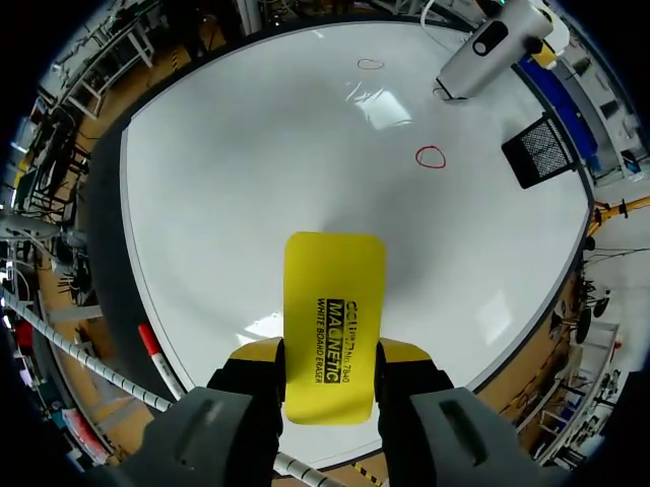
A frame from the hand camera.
Q1. Find the distance between the spot at (424, 336) and the yellow eraser at pixel (333, 304). In mm, please.
A1. Roughly 137 mm in a straight line.

Q2. camera to the yellow eraser at pixel (333, 304) longer than camera to the spot at (424, 336)? (Y/N)
A2. N.

Q3. What's the camera's distance to the spot at (333, 108)? In mm, please.
A3. Its depth is about 198 mm.

Q4. Determine the additional camera distance of the spot at (506, 223) over the spot at (323, 356). In mm, please.
A4. Depth difference is 106 mm.

Q5. For this image, determine the depth of the spot at (183, 233). In mm, please.
A5. I'd estimate 178 mm.

Q6. Straight-line distance, the spot at (183, 233) to the spot at (474, 143)? In mm, please.
A6. 354 mm

Q7. Report the depth value at the spot at (270, 228). In mm, please.
A7. I'd say 182 mm.

